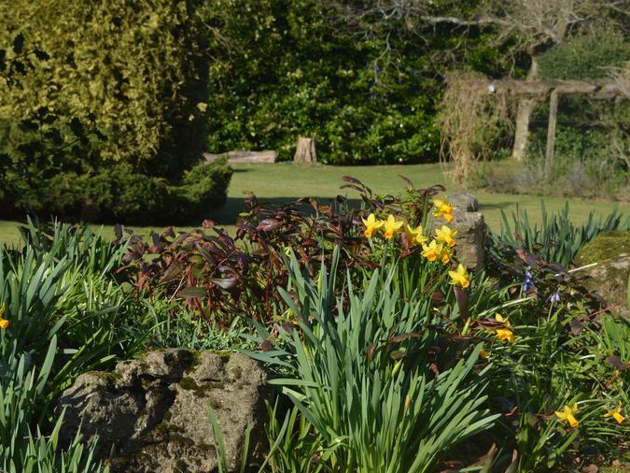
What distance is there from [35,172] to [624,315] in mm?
3411

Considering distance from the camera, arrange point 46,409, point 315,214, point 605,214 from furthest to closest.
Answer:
point 605,214 > point 315,214 > point 46,409

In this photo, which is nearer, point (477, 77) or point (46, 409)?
point (46, 409)

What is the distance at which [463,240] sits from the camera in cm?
586

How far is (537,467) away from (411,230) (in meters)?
1.26

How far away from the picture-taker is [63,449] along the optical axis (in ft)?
10.7

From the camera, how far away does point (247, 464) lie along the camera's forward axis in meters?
3.56

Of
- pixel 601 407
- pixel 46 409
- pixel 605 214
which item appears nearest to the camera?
pixel 46 409

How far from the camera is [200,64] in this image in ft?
34.4

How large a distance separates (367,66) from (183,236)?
1539 centimetres

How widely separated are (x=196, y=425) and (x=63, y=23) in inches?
286

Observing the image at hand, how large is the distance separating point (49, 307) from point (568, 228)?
152 inches

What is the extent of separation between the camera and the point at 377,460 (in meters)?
3.31

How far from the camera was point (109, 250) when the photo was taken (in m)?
5.20

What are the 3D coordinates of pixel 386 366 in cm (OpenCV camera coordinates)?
(26, 47, 353)

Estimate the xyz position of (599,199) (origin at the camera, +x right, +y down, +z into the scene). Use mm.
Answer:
(4342, -565, 15188)

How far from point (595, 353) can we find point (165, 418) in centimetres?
240

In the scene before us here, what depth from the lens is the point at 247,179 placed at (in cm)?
1597

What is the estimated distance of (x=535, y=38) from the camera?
20.5 meters

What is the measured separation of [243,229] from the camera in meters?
4.82

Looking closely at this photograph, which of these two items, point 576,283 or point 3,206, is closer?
point 576,283

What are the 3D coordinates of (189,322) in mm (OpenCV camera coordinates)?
(-563, 389, 4358)

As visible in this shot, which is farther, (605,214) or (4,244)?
(605,214)
